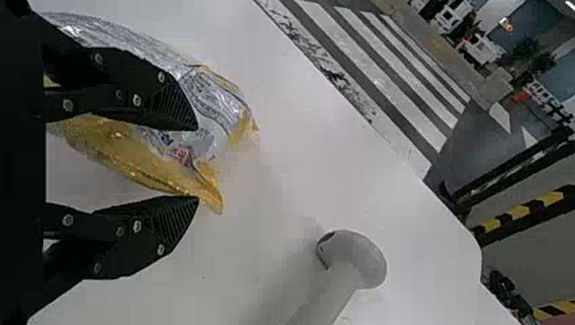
what depth is pixel x=553, y=285 at
Answer in m.
1.89 metres, roughly.
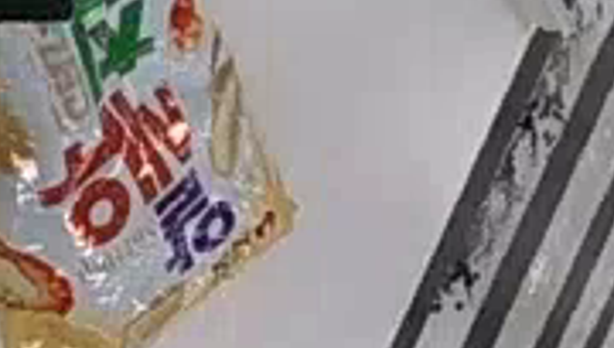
what depth is pixel x=492, y=315 at
Answer in m.
2.97 metres, roughly.
